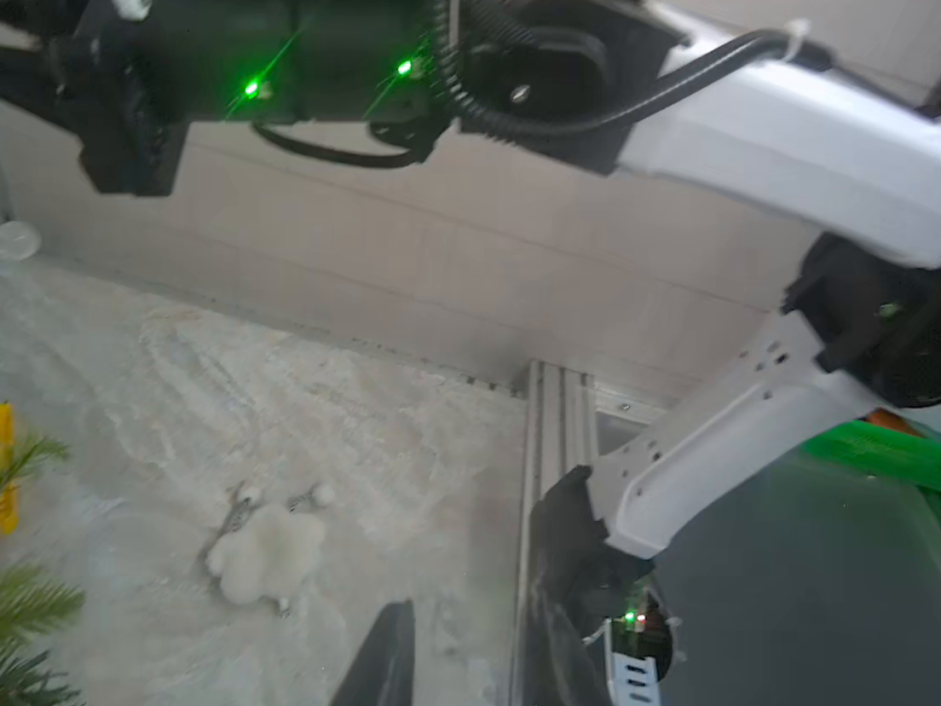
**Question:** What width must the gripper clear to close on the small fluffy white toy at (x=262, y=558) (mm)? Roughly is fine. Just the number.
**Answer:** 72

